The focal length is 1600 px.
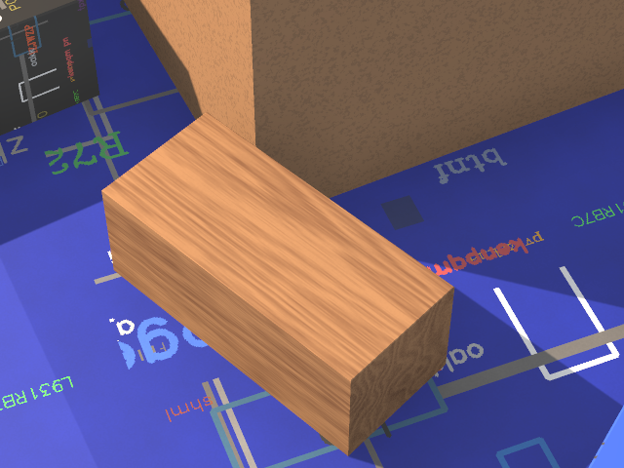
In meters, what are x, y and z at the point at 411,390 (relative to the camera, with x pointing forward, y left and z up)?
(0.613, -0.038, -0.060)

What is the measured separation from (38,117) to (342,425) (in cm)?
21.5

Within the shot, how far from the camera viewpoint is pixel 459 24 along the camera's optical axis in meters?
0.635

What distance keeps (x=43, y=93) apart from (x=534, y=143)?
0.705 feet

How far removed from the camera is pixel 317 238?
0.601 meters

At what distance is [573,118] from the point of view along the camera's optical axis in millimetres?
709

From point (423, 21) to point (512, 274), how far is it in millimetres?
110

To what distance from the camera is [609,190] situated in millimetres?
682

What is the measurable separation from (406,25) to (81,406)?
0.193 metres

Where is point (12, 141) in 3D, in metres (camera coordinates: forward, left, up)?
(0.699, 0.131, 0.040)

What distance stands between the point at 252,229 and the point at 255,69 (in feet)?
0.197

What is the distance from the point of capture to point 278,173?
0.621m

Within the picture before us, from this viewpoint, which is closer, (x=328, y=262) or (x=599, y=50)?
(x=328, y=262)

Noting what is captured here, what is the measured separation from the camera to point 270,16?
0.583 metres

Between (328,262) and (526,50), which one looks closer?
(328,262)

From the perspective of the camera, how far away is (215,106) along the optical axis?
668 millimetres

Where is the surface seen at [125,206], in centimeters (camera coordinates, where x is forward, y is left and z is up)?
(61.0, 7.1, 1.1)

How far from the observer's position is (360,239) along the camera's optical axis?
1.970 ft

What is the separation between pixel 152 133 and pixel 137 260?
0.296ft

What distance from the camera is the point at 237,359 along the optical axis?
619mm
